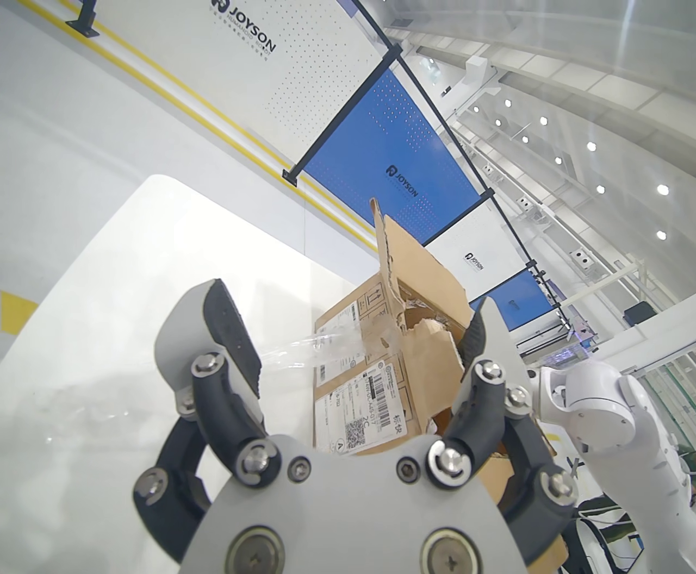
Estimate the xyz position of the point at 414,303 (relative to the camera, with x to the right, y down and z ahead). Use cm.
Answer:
(10.3, 2.6, 44.5)

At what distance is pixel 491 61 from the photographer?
19.464 feet

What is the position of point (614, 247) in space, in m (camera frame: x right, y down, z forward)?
(5.739, -0.884, 5.374)

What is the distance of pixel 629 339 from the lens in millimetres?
4279

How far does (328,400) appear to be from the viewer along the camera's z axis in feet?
1.110

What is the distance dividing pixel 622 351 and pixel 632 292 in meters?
1.603

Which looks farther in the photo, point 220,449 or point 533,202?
point 533,202

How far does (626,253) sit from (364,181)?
256.69 inches

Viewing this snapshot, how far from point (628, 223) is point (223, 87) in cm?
773.8

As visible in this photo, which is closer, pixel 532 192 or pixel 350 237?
pixel 350 237

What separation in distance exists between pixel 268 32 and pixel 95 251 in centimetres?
187.2

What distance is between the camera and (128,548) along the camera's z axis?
0.170 metres

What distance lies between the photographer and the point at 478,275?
3.210 m

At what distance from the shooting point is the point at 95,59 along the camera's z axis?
3.950ft

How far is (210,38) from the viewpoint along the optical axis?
1.416 meters

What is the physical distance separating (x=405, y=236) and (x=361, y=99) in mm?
1746

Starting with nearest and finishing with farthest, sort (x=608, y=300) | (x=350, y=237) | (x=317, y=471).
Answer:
(x=317, y=471)
(x=350, y=237)
(x=608, y=300)

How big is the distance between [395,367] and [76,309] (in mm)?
317

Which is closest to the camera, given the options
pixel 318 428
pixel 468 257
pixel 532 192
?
pixel 318 428

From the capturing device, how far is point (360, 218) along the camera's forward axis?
8.257 ft

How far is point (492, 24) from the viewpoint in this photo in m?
5.525

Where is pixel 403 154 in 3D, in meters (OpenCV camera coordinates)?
(0.393, -1.068, 2.065)

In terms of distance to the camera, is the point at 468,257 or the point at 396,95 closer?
the point at 396,95
